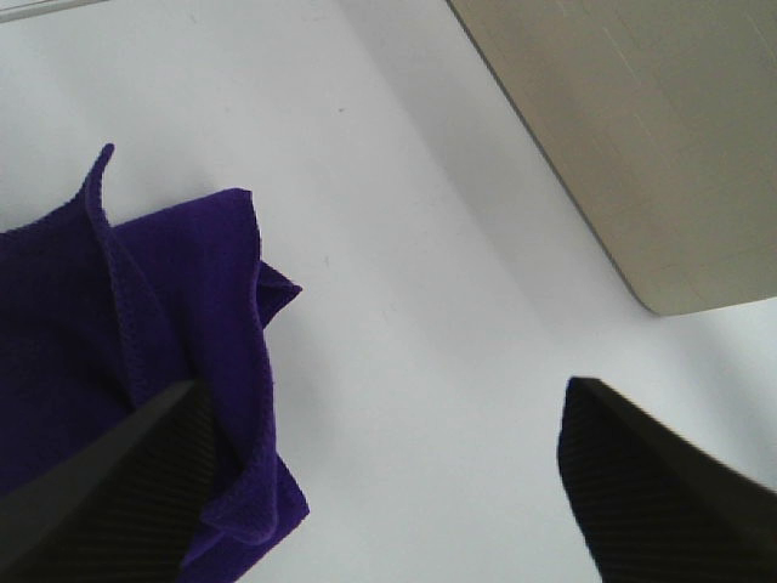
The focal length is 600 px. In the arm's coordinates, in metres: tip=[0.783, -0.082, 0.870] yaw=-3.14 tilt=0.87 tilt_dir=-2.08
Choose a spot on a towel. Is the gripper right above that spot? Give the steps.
Towel: pixel (149, 303)
Spot straight below the gripper: (189, 456)
Error right in the picture ≈ -0.027 m
Error up in the picture ≈ 0.052 m
Picture right, in the arm's axes = (cos(yaw), sin(yaw)) = (cos(-3.14), sin(-3.14)) = (-1.000, -0.002)
Picture up, in the arm's axes = (-sin(yaw), cos(yaw)) = (0.002, -1.000)
Move = error right * picture right + error up * picture up = -0.027 * (-1.000, -0.002) + 0.052 * (0.002, -1.000) = (0.027, -0.052) m
Target = tip + move = (0.783, -0.082) + (0.027, -0.052) = (0.810, -0.134) m
Distance to move = sqrt(0.027^2 + (-0.052)^2) = 0.059 m
Lined up (within 0.02 m)? 0.059 >= 0.02, so no
